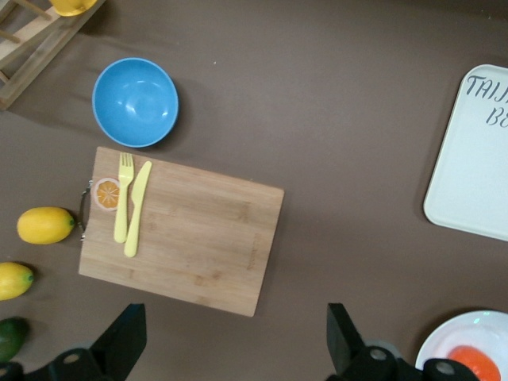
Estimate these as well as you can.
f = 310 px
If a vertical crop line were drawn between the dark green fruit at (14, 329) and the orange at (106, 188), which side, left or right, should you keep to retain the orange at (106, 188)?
Right
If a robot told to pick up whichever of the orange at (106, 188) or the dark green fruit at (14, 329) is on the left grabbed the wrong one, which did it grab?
The orange
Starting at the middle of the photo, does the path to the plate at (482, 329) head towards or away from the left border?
Away from
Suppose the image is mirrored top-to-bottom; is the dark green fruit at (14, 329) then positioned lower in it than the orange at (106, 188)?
No
